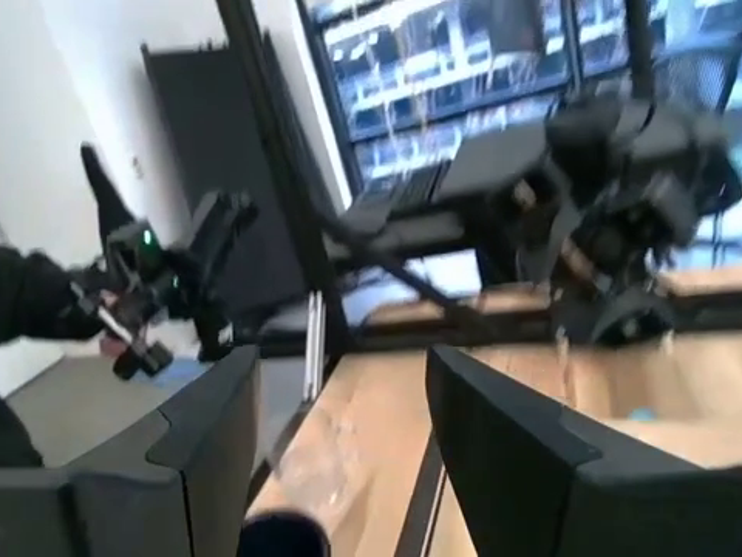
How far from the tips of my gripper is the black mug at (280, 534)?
331 mm
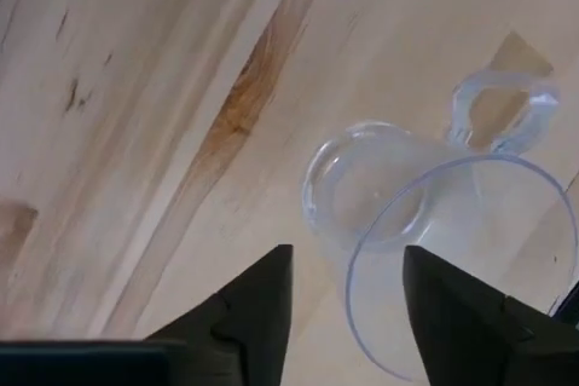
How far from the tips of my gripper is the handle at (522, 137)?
135 mm
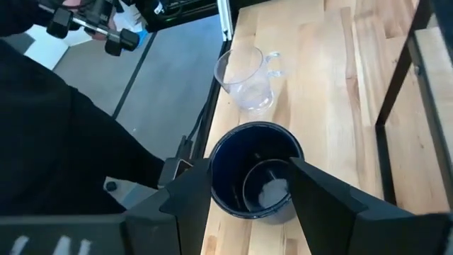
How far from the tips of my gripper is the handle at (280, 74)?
309 mm
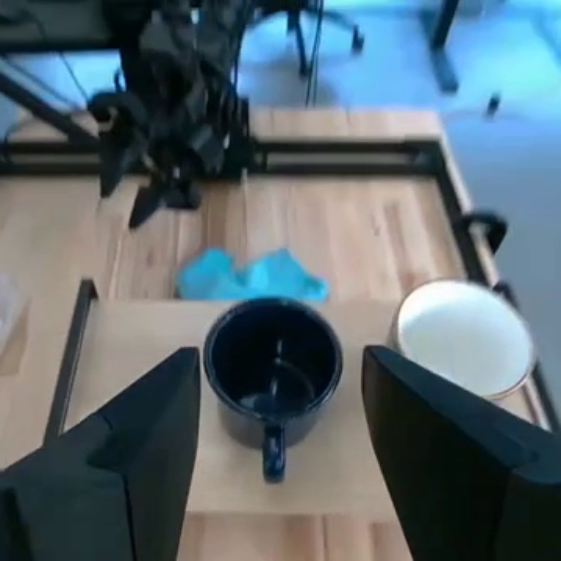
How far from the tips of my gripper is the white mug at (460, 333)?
282 mm
